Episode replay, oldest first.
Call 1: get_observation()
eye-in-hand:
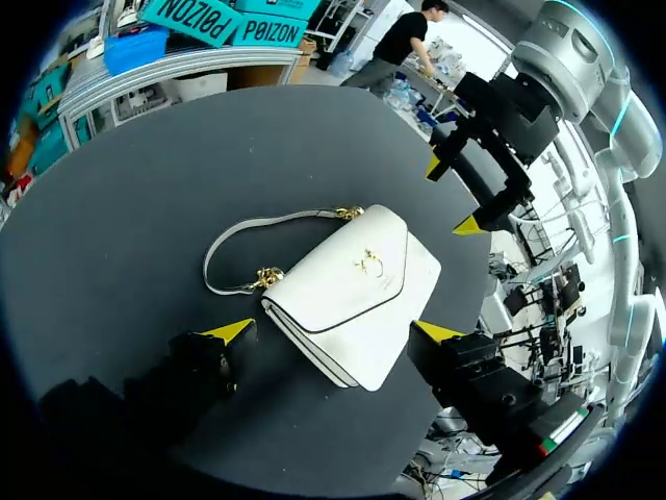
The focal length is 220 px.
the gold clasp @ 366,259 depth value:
22.7 centimeters.
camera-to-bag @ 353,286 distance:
20.6 centimeters.
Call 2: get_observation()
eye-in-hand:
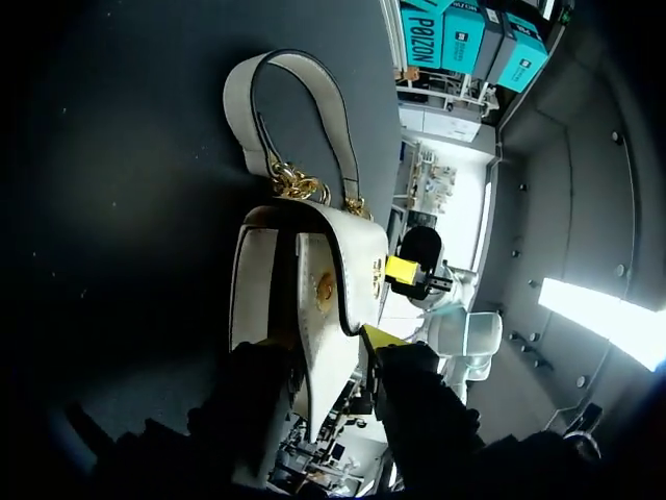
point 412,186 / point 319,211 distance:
502.0 centimeters.
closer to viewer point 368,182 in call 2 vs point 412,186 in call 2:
Point 368,182 in call 2.
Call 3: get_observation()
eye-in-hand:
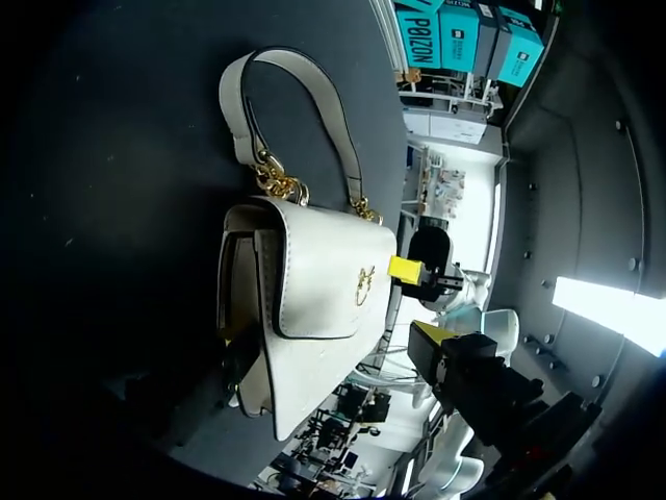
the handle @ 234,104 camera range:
7.3 centimeters.
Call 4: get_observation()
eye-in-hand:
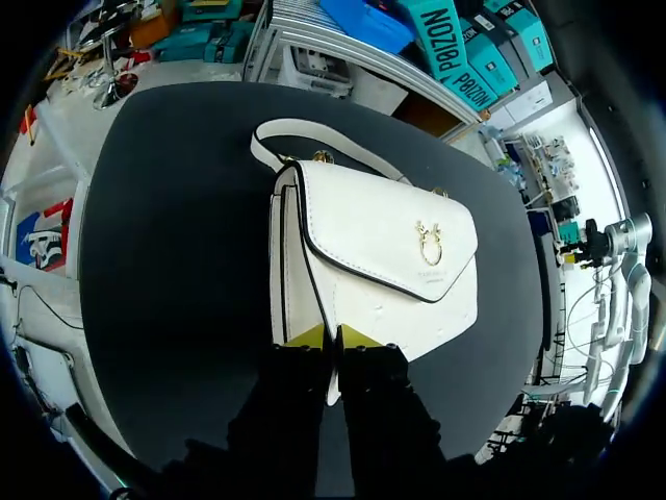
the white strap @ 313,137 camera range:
21.3 centimeters.
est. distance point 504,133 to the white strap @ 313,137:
506.1 centimeters.
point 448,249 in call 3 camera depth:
30.3 centimeters.
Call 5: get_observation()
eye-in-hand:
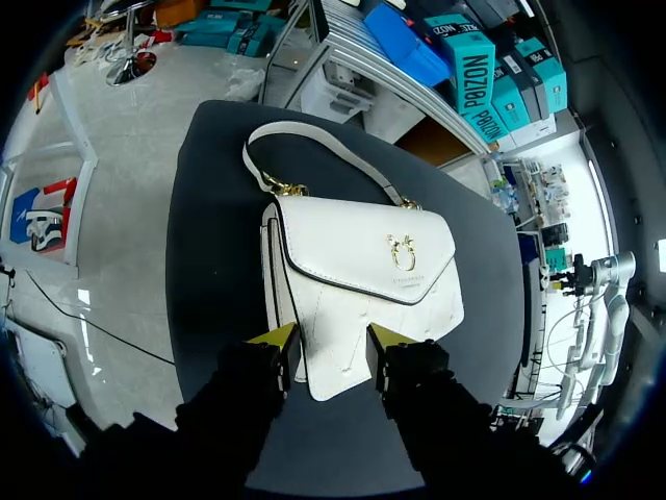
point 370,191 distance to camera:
25.1 centimeters.
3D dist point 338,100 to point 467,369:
108.2 centimeters.
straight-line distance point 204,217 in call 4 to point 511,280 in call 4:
58.9 centimeters.
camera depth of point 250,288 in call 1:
21.3 centimeters.
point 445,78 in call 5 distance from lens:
45.6 centimeters.
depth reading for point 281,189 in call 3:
10.7 centimeters.
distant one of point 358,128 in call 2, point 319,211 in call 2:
Point 358,128 in call 2.
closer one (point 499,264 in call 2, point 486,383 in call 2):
Point 486,383 in call 2.
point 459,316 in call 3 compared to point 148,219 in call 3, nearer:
Point 148,219 in call 3.
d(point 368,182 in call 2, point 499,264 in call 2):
543.8 centimeters.
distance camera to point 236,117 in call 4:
17.9 centimeters.
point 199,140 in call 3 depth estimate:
7.2 centimeters.
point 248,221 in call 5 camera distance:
16.9 centimeters.
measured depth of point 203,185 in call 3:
8.1 centimeters.
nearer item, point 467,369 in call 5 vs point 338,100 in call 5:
Point 467,369 in call 5.
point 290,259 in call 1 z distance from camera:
25.1 centimeters.
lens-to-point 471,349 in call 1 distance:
6.5 centimeters.
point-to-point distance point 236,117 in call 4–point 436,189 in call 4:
28.4 centimeters.
